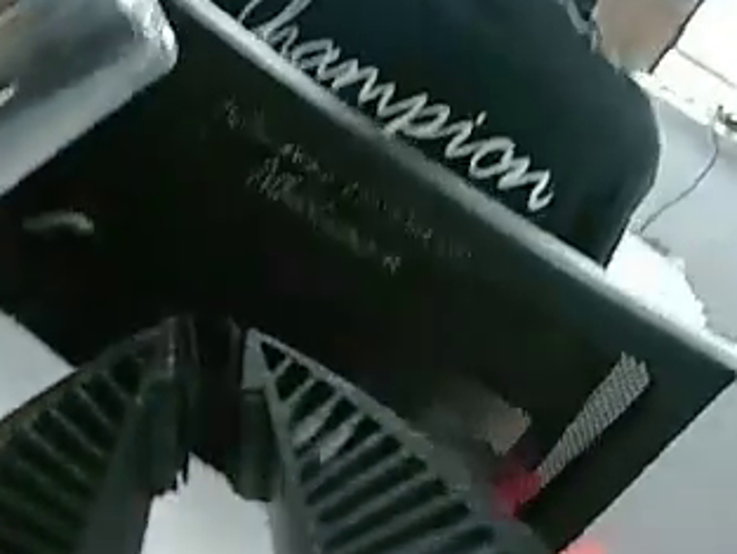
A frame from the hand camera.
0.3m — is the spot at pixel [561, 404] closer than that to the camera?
no

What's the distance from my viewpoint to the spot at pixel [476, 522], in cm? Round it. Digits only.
10

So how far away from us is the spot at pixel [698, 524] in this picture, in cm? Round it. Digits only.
202

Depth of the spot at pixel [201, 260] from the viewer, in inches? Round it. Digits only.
24

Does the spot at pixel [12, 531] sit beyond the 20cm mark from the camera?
no

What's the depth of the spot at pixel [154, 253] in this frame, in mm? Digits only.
619

